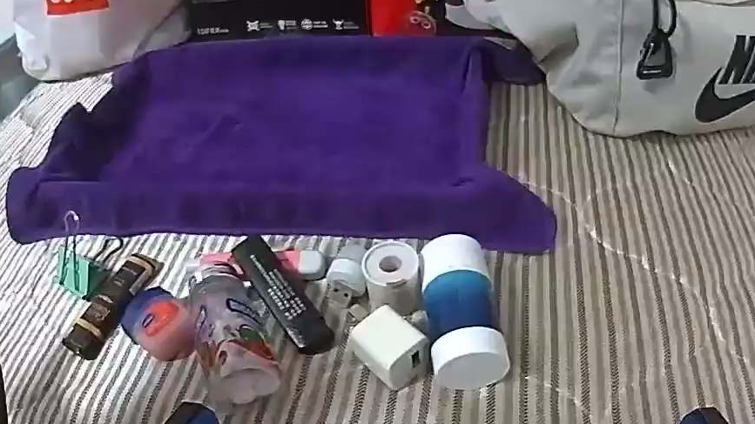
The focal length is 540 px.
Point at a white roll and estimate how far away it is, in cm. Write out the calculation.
Position in the image: (392, 265)
Opposite edges: (365, 278), (419, 278)
Apparent span = 419 - 365 = 54 px
Real span ≈ 2.8 cm
Depth = focal length * real span / apparent span = 540 * 2.8 / 54 = 28.0 cm
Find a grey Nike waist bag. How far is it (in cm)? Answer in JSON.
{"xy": [657, 17], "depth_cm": 32.9}
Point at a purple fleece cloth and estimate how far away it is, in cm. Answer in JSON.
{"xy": [290, 135], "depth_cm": 39.6}
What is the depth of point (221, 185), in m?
0.31
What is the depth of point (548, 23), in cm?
37.0
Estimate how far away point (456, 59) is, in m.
0.43
